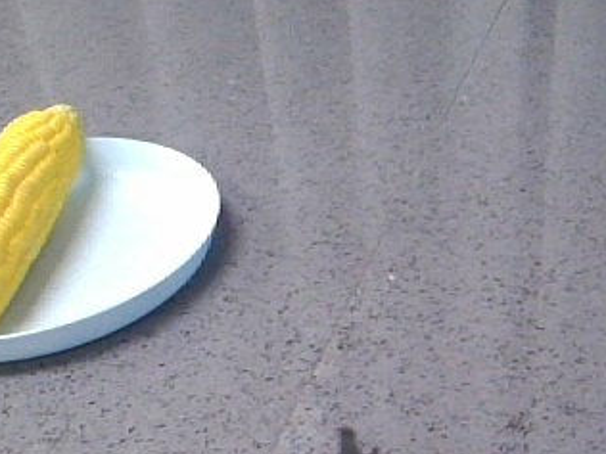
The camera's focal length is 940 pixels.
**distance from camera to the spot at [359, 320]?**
40.8 cm

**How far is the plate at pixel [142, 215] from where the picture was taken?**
49.6 cm

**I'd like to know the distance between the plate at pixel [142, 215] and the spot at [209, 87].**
17.9 cm

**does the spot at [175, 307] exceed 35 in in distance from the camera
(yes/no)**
No

